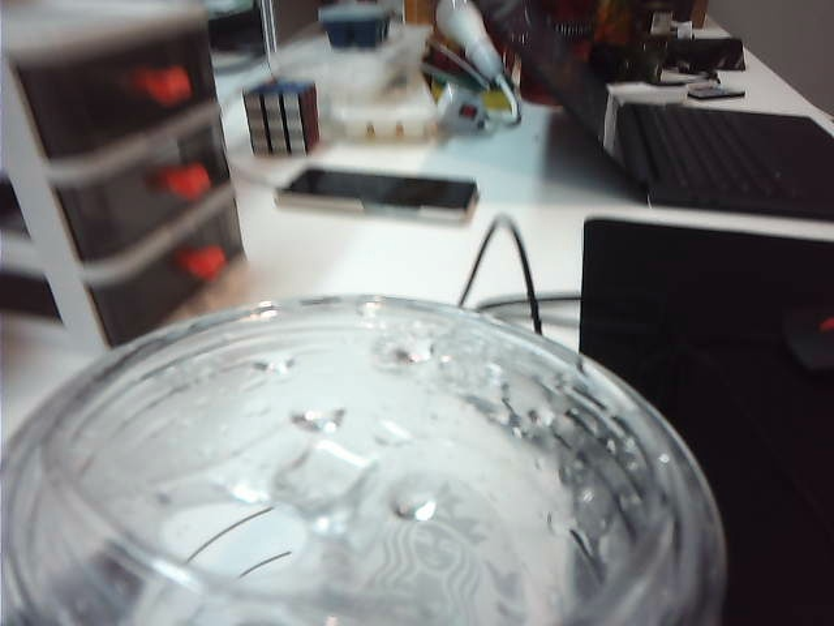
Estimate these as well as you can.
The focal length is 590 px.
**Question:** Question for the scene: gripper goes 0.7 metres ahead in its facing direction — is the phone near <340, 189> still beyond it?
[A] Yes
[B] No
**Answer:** B

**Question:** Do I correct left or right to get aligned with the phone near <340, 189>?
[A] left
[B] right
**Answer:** A

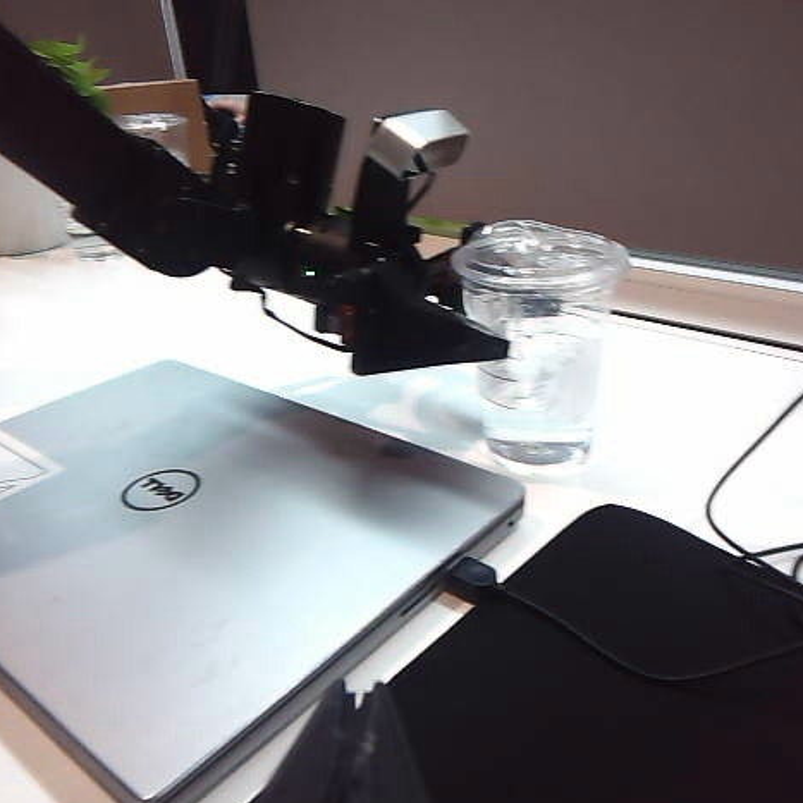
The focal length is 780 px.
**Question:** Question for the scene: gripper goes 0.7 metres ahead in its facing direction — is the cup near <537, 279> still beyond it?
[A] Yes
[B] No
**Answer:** B

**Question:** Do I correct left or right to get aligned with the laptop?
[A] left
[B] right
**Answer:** A

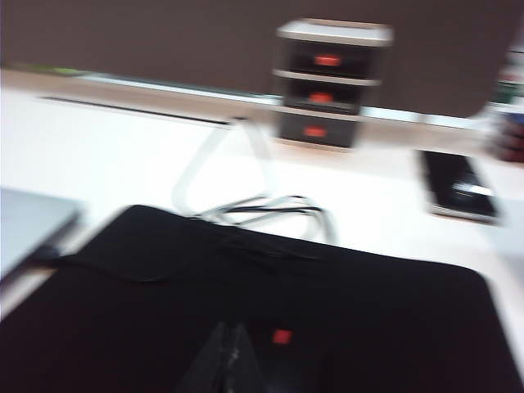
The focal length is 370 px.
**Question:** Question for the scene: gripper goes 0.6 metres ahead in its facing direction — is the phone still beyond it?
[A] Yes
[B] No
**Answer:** B

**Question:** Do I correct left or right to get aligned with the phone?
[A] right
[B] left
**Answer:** A

